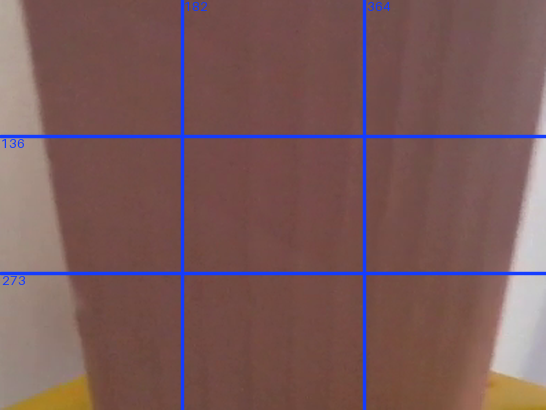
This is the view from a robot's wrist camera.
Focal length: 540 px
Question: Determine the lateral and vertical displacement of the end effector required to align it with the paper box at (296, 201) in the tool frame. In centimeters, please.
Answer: Right 0.0 centimetres, up 4.9 centimetres

